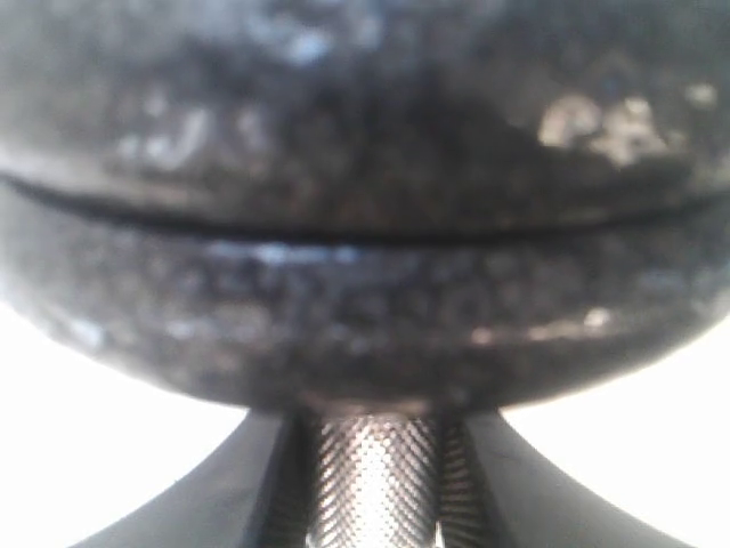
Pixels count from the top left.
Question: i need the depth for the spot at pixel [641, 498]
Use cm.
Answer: 19.7 cm

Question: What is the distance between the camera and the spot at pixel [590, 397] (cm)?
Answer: 19.0 cm

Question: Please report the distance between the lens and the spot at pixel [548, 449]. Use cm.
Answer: 19.1 cm

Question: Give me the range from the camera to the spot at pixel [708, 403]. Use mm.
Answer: 195 mm

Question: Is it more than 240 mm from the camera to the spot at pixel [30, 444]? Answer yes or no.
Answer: no

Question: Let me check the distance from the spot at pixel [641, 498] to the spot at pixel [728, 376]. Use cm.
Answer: 5.2 cm

